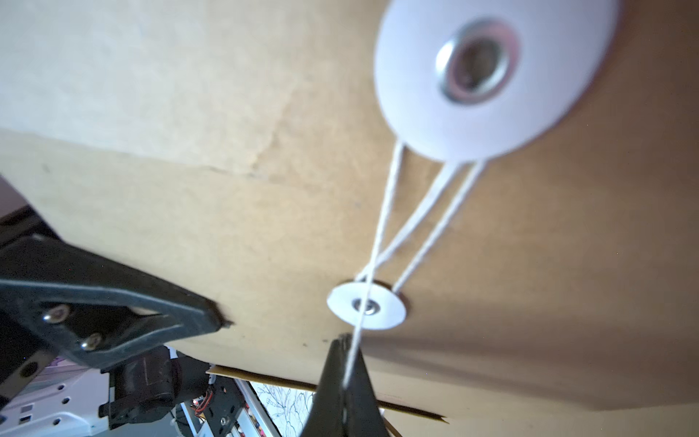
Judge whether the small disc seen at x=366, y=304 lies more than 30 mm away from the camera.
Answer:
Yes
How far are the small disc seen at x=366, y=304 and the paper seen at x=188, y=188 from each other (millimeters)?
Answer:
53 mm
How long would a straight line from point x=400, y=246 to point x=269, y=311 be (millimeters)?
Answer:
64 mm
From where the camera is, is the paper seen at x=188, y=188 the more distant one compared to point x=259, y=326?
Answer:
No
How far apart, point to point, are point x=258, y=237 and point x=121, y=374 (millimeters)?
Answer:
429 mm
